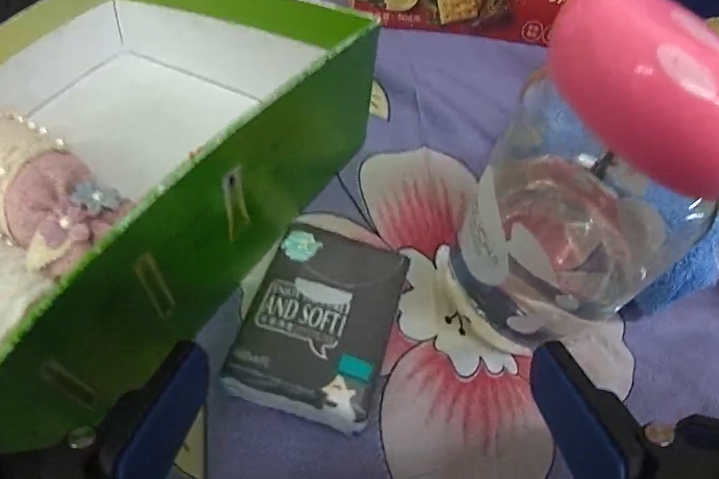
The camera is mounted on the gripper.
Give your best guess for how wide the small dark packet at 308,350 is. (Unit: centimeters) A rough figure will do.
5 cm

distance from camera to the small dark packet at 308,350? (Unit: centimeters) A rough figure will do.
13 cm

